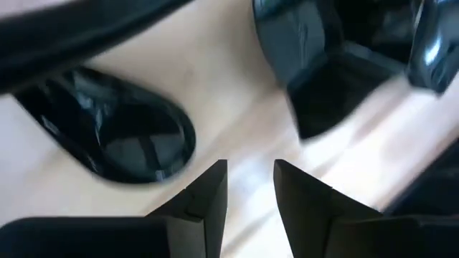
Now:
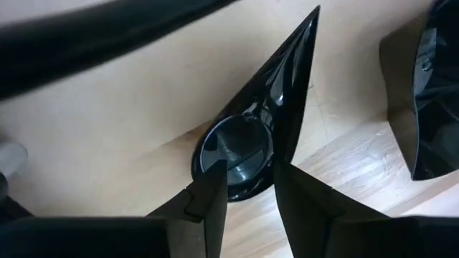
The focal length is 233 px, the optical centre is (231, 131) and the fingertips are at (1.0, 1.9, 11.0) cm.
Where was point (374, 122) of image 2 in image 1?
[270, 94]
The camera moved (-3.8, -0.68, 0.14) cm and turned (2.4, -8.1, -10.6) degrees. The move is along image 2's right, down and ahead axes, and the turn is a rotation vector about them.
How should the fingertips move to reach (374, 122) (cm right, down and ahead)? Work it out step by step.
In image 1: (270, 94)
Lens distortion: small
With the camera's turn undone = (270, 94) rotated by (-2.4, 8.1, 10.6) degrees = (310, 114)
Parallax in x = 310 - 374 = -64 px
Pixels from centre = 310 - 231 = 79 px
Depth = (focal length * move right - pixels from centre * move ahead) / parallax = (233 * (-3.8) - 79 * 0.14) / (-64) = (-885.4 - 11.06) / (-64) = -896.46 / (-64) = 14.0 cm
Right of the camera = (x - centre x) * depth / focal length = (374 - 231) * 14.0 / 233 = 8.6 cm
Down from the camera = (y - centre y) * depth / focal length = (122 - 131) * 14.0 / 233 = -0.5 cm
Offset = (right, down, depth) - fingertips = (8.6, -0.5, 14.0) - (1.0, 1.9, 11.0) = (7.6, -2.4, 3.0) cm
Between the fingers? no
